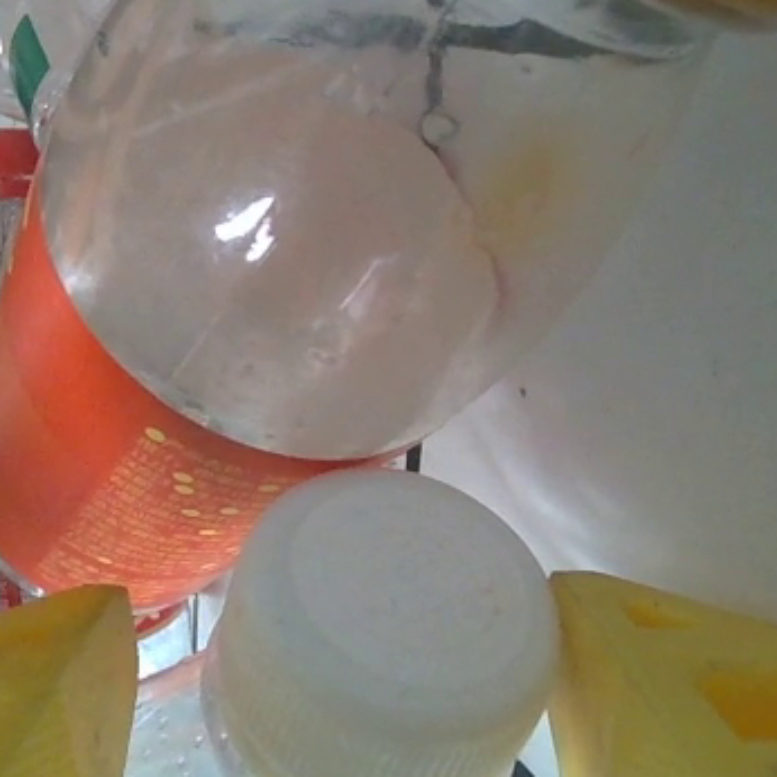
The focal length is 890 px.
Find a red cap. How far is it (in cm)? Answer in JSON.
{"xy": [10, 147], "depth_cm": 21.5}
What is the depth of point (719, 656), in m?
0.070
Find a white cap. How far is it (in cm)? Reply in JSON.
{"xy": [385, 663], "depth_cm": 7.6}
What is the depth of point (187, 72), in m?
0.077
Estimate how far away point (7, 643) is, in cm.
7.6
